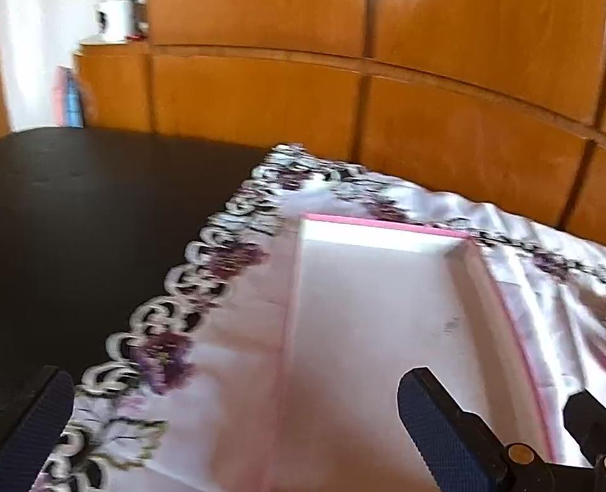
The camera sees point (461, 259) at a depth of 0.399 metres.
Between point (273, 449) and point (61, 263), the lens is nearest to point (273, 449).
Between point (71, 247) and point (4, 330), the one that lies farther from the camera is point (71, 247).
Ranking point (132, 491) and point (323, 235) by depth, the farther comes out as point (323, 235).
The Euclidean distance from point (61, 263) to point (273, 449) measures 0.281 metres.
